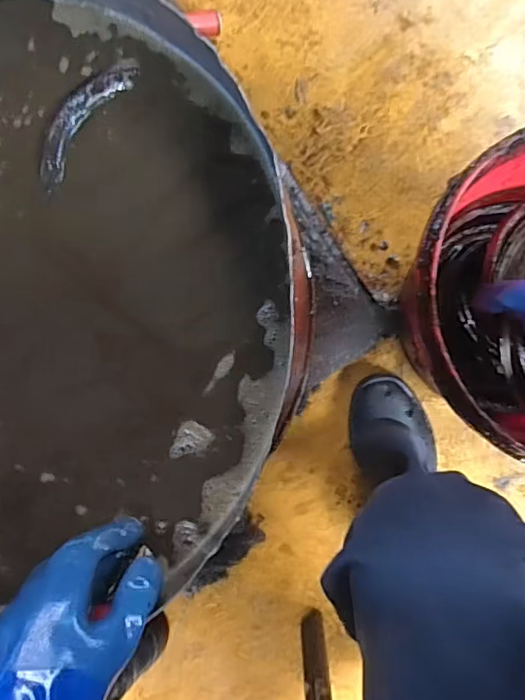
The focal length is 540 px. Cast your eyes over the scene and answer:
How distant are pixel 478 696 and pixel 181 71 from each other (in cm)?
49.6

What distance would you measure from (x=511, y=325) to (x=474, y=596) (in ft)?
1.001

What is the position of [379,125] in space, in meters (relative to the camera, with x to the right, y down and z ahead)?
(0.169, -0.326, 0.755)

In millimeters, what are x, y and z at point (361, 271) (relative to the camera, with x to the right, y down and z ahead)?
(140, -112, 749)

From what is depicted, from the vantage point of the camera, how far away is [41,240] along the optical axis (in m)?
0.485

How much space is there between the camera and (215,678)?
79.2 centimetres

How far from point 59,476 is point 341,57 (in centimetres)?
67.6

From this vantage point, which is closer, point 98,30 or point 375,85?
point 98,30

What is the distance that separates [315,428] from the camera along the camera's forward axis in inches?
29.92

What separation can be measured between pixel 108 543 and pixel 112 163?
31.6cm

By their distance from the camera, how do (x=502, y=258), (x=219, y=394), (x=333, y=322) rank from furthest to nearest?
(x=333, y=322) > (x=502, y=258) > (x=219, y=394)

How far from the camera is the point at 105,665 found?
0.370 meters

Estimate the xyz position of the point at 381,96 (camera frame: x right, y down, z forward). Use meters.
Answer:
(0.174, -0.369, 0.757)

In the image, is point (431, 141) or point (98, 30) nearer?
point (98, 30)

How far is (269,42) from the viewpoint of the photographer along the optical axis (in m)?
0.780

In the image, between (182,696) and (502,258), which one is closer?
(502,258)

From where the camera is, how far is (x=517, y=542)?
1.020 ft

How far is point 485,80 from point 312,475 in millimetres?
613

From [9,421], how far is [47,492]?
0.223 ft

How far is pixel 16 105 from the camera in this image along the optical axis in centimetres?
48.7

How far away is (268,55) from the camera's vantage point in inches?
30.67

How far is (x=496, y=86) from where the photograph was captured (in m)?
0.735

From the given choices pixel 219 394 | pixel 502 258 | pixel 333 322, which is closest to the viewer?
pixel 219 394
